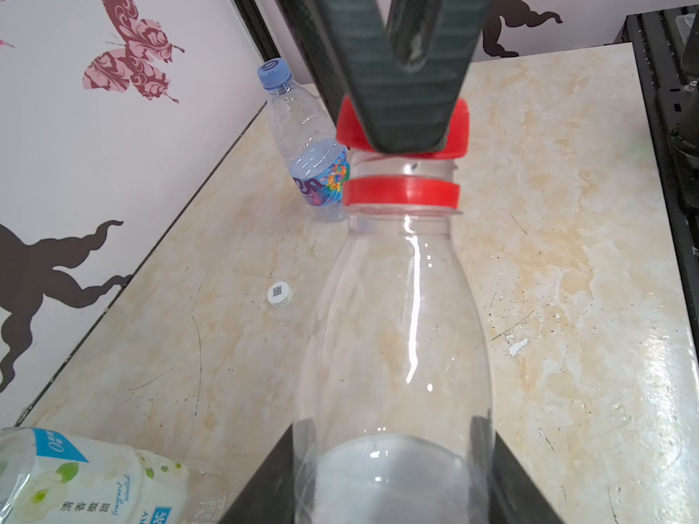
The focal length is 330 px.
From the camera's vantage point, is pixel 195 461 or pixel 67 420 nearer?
pixel 195 461

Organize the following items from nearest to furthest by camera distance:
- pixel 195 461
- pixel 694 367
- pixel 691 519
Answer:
1. pixel 691 519
2. pixel 694 367
3. pixel 195 461

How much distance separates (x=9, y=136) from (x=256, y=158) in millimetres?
315

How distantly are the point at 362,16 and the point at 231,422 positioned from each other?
37.9cm

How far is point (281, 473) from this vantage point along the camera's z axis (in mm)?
74

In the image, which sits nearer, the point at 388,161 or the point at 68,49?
the point at 388,161

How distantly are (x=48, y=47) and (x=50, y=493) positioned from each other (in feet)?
1.819

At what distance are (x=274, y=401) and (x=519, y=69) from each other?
0.592 metres

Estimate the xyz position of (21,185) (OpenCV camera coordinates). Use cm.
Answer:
(-43.5, -9.7, 48.8)

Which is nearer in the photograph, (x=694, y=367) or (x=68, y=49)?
(x=694, y=367)

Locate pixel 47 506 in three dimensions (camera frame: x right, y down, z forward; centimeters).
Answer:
(-15.5, 11.9, 19.4)

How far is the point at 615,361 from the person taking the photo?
0.253 meters

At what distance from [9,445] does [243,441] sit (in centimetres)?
17.8

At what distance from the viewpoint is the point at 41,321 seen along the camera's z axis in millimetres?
513

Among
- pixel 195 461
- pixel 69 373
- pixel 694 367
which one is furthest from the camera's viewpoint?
pixel 69 373

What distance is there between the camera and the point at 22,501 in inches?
7.33

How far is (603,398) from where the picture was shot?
0.244 metres

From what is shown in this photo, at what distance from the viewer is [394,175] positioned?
2.79 inches

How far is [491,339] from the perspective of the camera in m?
0.302

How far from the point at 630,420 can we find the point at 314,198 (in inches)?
15.01

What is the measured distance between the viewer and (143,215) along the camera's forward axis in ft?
2.008

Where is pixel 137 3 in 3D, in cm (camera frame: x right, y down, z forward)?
(-34.8, -40.3, 57.4)

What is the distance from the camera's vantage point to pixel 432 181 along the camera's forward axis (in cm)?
7.1
